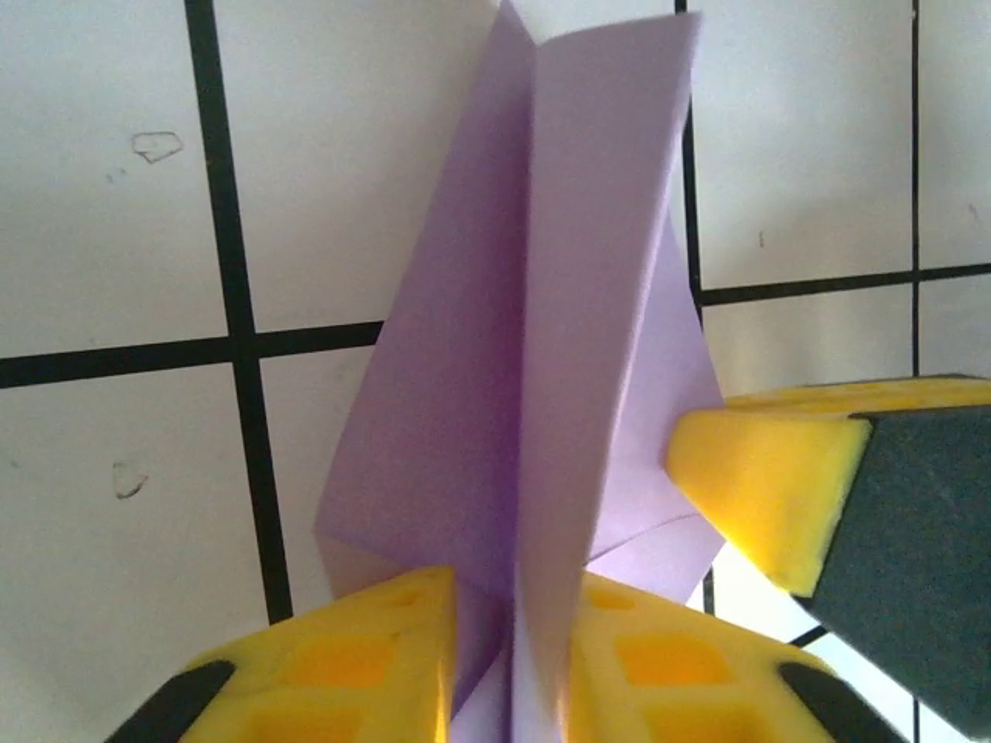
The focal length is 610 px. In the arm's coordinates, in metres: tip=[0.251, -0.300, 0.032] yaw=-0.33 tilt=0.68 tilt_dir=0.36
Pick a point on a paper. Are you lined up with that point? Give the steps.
Paper: at (500, 449)
Spot straight below the gripper: (458, 569)
Gap right in the image ≈ 0.009 m
Gap up in the image ≈ 0.020 m
Image right, in the arm's axes = (cos(yaw), sin(yaw)) = (cos(-0.33), sin(-0.33)) = (0.946, -0.324)
Image up, in the arm's axes = (-sin(yaw), cos(yaw)) = (0.324, 0.946)
Move = gap right * image right + gap up * image up = 0.009 * (0.946, -0.324) + 0.020 * (0.324, 0.946) = (0.015, 0.016) m
Goal = tip + move = (0.251, -0.300) + (0.015, 0.016) = (0.266, -0.284) m
Length of the move = sqrt(0.015^2 + 0.016^2) = 0.022 m
Lined up (within 0.02 m)? 0.022 >= 0.02, so no
